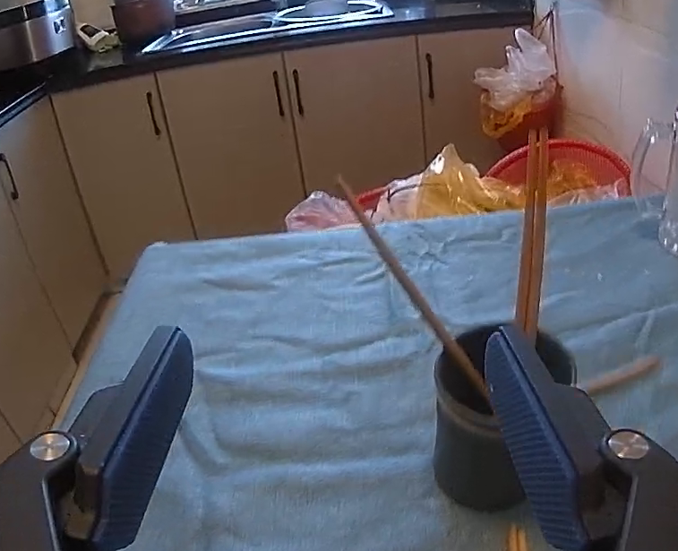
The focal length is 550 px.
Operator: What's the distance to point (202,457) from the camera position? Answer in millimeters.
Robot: 389 mm
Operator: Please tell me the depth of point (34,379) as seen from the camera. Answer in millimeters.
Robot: 1284 mm
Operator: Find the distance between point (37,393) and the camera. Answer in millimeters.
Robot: 1293 mm
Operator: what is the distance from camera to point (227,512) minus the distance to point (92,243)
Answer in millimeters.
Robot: -1354 mm
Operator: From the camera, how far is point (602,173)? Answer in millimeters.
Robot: 939 mm
